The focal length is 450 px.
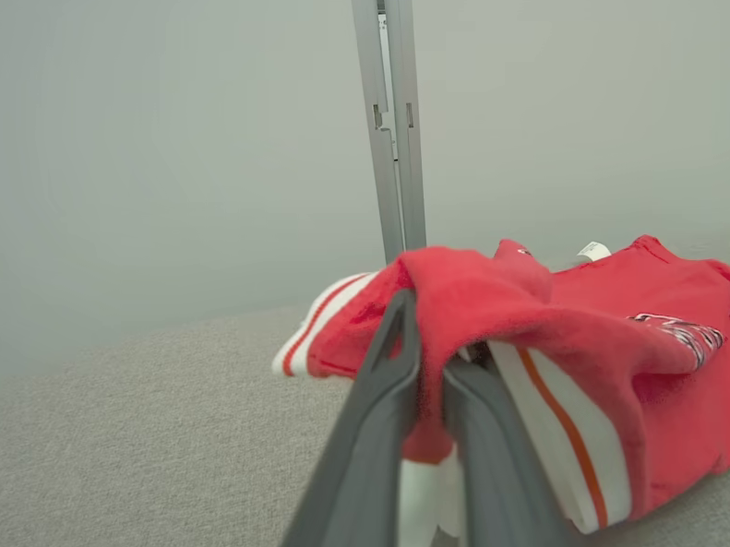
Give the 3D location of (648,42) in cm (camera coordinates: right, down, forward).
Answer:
(43.5, -35.8, 65.0)

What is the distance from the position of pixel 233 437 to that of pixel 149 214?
1.620ft

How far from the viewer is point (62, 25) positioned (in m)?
0.58

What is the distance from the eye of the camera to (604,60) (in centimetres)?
65.6

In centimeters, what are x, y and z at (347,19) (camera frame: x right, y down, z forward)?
(-2.3, -33.7, 60.5)

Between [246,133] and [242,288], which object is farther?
[242,288]

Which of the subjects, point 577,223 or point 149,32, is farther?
point 577,223

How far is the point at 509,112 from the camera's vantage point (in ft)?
2.23

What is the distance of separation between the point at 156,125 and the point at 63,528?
523 millimetres

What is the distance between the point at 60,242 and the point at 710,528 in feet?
2.63

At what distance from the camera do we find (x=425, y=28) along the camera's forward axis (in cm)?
61.7

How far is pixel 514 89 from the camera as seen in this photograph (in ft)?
2.18

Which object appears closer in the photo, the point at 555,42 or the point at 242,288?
the point at 555,42

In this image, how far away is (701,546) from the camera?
18.9 centimetres

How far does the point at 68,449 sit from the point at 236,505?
5.63 inches

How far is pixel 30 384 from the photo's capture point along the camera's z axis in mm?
407

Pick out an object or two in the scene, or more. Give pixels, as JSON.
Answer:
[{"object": "red cloth", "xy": [472, 313]}]

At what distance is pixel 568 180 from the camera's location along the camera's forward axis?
737mm
